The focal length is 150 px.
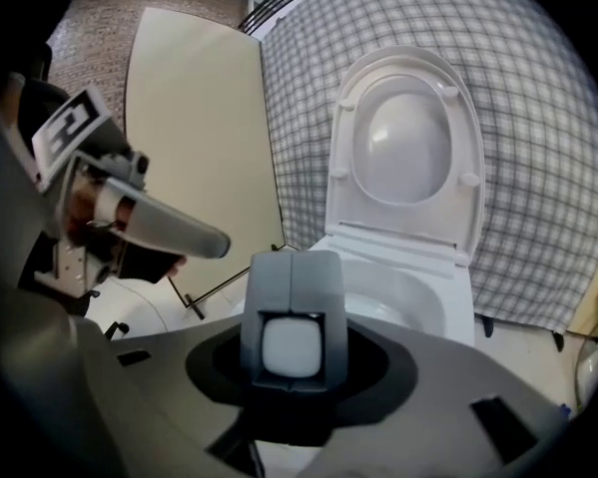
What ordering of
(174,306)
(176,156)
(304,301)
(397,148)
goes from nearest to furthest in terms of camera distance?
(304,301) < (397,148) < (176,156) < (174,306)

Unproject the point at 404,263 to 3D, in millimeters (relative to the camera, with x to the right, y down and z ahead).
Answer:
(221, 53, 277)

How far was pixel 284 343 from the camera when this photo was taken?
0.06 m

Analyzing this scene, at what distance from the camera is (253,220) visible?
1030 millimetres

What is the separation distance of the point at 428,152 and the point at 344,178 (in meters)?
0.22

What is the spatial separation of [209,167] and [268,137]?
1.645ft

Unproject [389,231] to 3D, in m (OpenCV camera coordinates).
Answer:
(0.223, -0.019, 0.337)

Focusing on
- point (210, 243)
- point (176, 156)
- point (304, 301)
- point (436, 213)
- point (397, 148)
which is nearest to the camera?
point (304, 301)

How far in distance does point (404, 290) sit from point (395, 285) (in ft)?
0.07

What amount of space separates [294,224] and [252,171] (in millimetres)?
479

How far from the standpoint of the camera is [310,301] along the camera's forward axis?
67 mm

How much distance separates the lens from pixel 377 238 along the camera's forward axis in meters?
0.35

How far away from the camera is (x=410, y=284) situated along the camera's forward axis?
26.2 centimetres

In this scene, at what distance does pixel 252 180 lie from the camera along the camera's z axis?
96.5 centimetres

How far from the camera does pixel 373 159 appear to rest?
35.5 centimetres

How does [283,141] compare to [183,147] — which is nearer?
[183,147]

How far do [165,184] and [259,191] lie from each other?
23.27 inches

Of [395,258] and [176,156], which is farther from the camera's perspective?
[176,156]

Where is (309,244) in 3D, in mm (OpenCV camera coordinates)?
(76, 41, 1035)

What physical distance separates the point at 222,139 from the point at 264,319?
1.04 metres

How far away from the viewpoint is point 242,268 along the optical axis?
101.7 centimetres

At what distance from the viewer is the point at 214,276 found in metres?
0.85

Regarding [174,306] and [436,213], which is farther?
[174,306]
